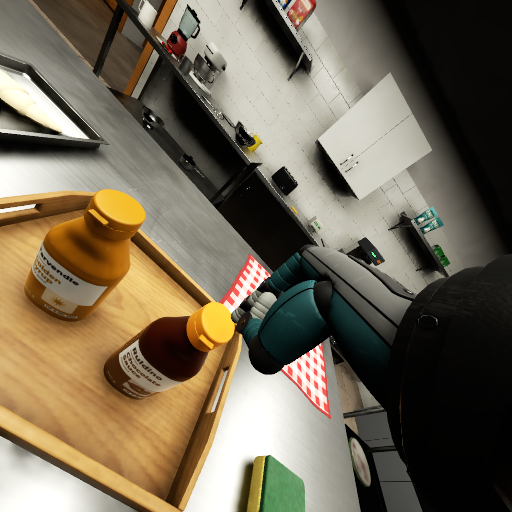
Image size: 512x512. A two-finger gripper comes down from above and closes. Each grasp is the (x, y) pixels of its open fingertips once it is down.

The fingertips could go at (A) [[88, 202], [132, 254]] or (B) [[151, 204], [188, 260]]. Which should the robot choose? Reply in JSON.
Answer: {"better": "A", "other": "misses"}

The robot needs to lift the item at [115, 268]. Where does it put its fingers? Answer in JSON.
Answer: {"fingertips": [[49, 208], [147, 253]]}

